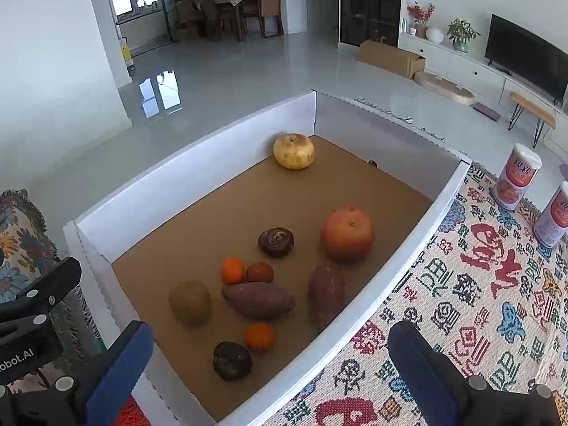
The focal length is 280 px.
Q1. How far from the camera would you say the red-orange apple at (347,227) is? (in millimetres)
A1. roughly 313 mm

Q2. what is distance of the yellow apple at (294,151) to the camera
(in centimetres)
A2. roughly 43.0 cm

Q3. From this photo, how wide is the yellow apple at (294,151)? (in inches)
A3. roughly 2.8 in

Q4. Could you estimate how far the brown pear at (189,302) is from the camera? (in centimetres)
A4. roughly 28.5 cm

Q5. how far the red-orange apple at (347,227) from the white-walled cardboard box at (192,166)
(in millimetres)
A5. roughly 228 mm

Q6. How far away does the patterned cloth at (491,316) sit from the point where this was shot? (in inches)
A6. roughly 10.9 in

